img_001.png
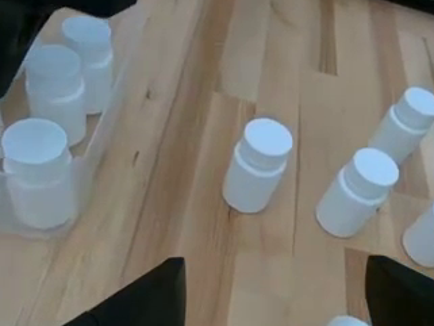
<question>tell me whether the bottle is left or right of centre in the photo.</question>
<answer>Right.</answer>
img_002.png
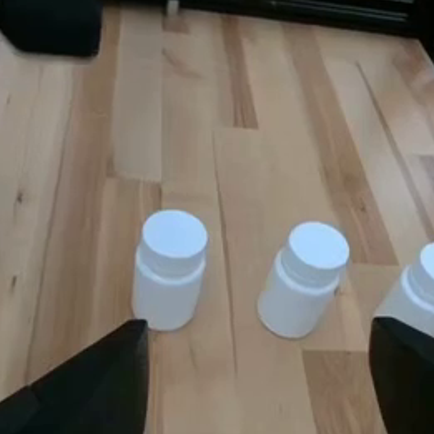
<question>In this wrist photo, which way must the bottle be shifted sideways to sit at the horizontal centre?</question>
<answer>Left.</answer>
